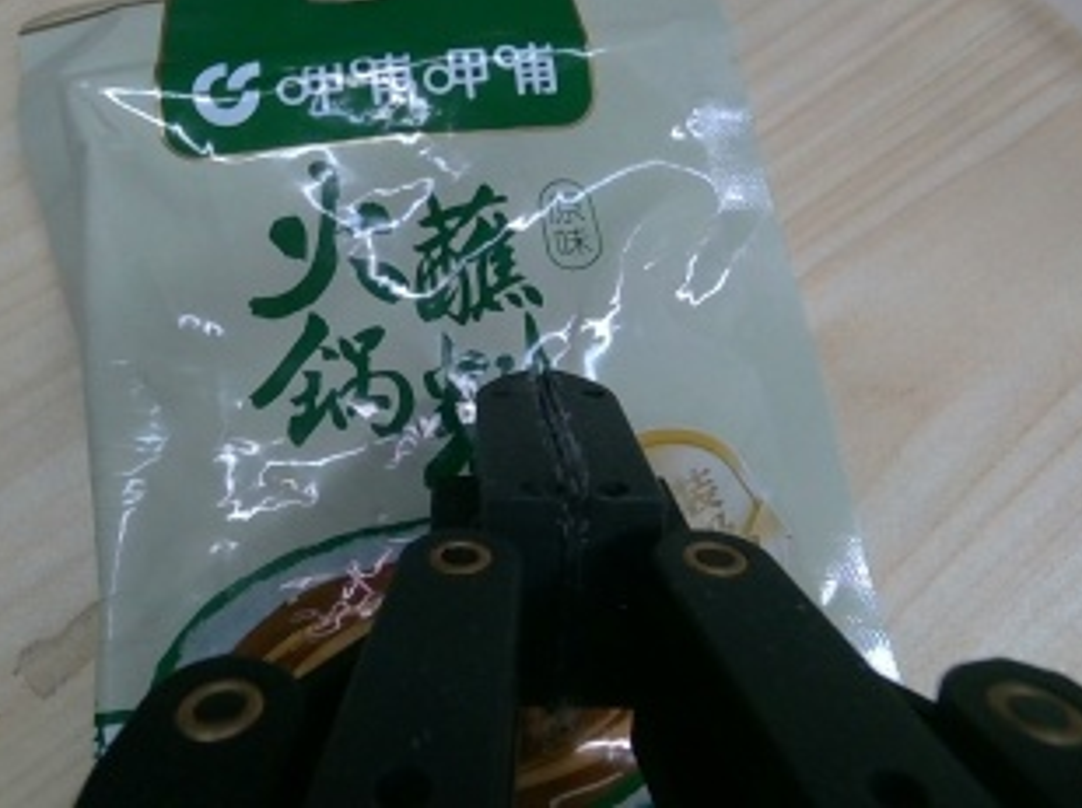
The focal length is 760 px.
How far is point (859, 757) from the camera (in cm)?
4.8
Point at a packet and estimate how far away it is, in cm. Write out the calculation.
Position in the image: (404, 187)
Edges: (85, 381), (797, 292)
Size in the image = √((797 − 85)² + (381 − 292)²) = 718 px
Real size ≈ 11.9 cm
Distance = focal length × real size / size in the image = 760 × 11.9 / 718 = 12.6 cm
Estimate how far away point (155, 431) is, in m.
0.102
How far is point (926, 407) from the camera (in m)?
0.123
